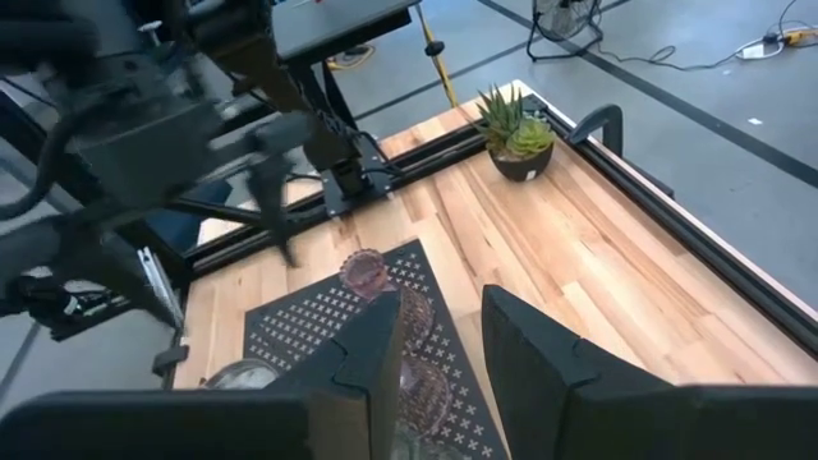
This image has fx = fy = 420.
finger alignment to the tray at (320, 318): 10 cm left and 18 cm down
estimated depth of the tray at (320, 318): 43 cm
